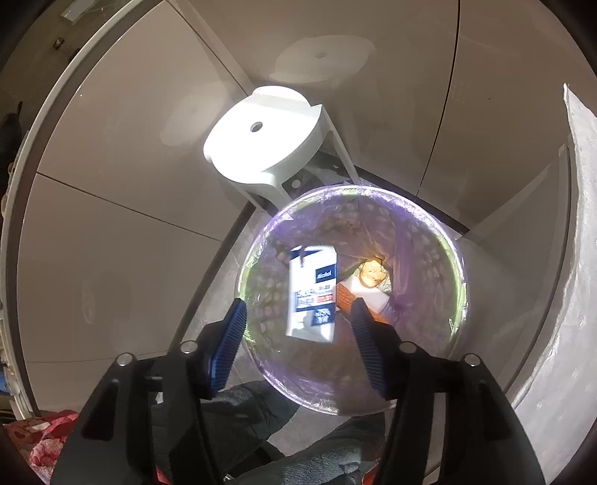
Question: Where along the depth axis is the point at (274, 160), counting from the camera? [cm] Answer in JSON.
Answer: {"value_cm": 44.6}

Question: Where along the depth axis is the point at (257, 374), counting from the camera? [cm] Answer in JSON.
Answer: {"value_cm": 80.8}

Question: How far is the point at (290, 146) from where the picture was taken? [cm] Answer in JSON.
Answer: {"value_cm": 44.0}

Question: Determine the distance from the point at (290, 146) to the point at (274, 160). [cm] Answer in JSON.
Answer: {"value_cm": 4.3}

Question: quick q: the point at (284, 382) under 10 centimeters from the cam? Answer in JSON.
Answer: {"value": false}

